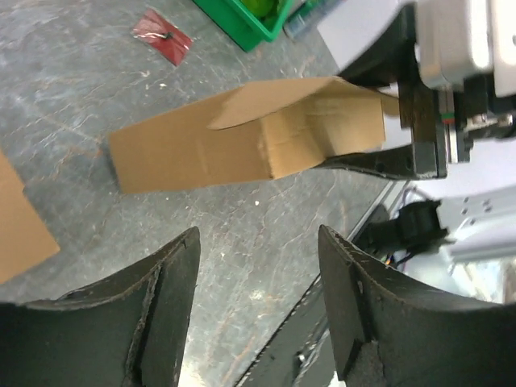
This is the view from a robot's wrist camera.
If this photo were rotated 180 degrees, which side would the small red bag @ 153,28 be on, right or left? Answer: right
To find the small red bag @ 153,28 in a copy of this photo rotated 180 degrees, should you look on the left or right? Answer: right
